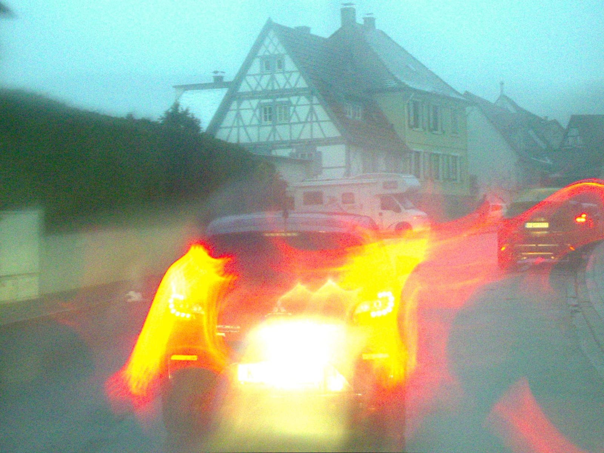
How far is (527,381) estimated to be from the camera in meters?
11.2

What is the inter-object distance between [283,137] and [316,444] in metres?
58.0

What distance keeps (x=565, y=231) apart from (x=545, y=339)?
14.6 metres

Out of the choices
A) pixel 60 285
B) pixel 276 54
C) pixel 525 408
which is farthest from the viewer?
pixel 276 54

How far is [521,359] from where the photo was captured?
12758 mm

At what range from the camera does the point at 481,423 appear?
9.17 metres

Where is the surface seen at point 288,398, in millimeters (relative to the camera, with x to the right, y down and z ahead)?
(-82, 1018, 7692)

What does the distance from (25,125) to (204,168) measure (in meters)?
9.31

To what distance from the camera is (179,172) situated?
2721 centimetres

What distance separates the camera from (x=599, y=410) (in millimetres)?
9664

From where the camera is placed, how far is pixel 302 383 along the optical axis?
7.68m

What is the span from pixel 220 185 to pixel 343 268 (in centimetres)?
2295

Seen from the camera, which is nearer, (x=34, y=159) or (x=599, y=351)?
(x=599, y=351)

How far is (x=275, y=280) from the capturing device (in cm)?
779

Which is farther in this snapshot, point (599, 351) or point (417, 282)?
point (599, 351)

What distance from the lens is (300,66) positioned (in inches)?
2550

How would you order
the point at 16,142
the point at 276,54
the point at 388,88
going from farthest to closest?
1. the point at 388,88
2. the point at 276,54
3. the point at 16,142

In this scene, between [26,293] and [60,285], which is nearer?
[26,293]

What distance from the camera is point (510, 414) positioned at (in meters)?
9.51

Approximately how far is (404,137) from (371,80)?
3874mm

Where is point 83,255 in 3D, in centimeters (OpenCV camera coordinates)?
(-383, 51, 2274)

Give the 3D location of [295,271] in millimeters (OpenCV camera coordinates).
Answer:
(-41, 270, 7774)

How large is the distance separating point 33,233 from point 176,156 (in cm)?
716
